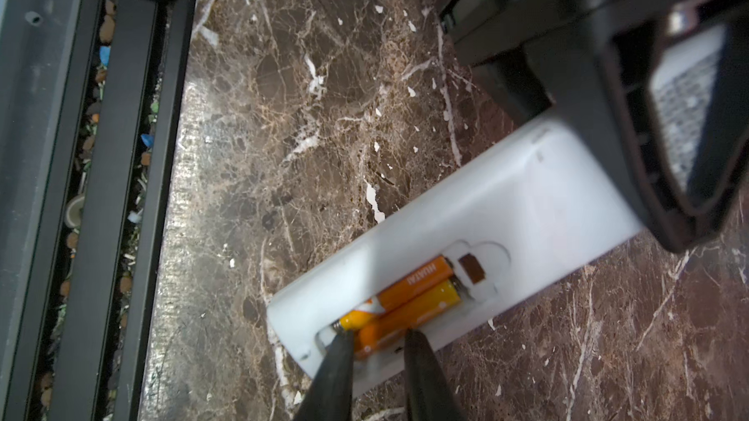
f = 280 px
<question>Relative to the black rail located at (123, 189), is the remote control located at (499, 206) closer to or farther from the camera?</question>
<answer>closer</answer>
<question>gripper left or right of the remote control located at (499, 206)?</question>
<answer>left</answer>
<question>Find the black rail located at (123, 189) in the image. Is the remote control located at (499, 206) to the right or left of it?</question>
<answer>right</answer>
